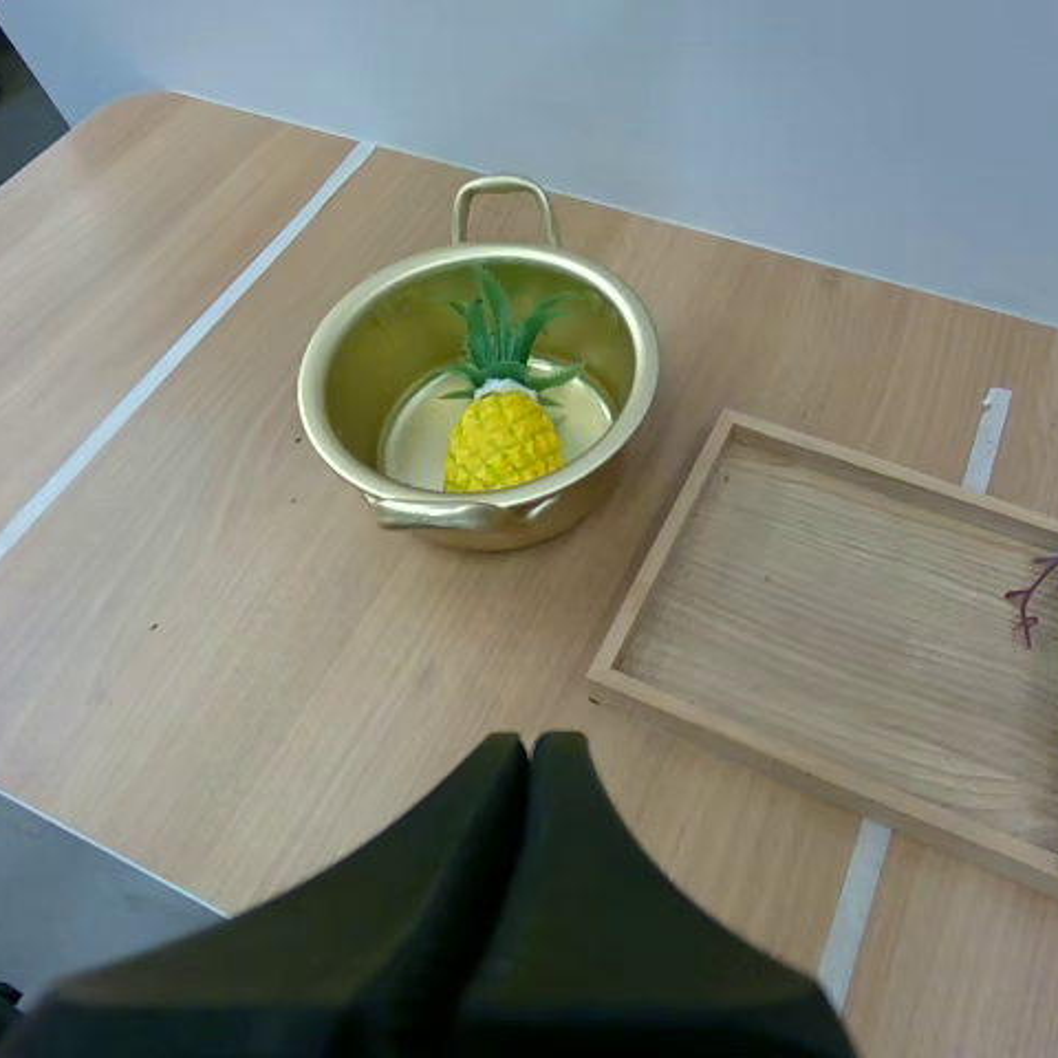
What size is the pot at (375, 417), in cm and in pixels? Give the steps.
True size ≈ 15.9 cm
Edges: (383, 272), (596, 502)
Apparent size = √((596 − 383)² + (502 − 272)²) = 313 px
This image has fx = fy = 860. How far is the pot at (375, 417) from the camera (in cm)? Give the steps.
Depth = focal length × true size ÷ apparent size = 860 × 15.9 ÷ 313 = 43.7 cm
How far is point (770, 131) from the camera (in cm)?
46.6
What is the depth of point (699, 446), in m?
0.45
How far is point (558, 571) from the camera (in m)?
0.42
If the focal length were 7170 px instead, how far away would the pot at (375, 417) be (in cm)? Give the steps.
Depth = focal length × true size ÷ apparent size = 7170 × 15.9 ÷ 313 = 364.2 cm
